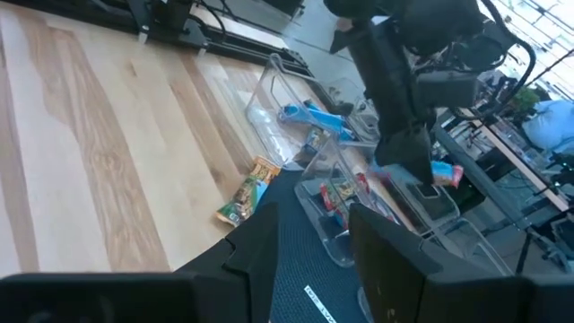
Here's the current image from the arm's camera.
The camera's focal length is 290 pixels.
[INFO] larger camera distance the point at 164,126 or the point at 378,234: point at 164,126
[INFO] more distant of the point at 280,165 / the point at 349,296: point at 280,165
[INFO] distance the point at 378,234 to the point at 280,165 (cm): 39.0
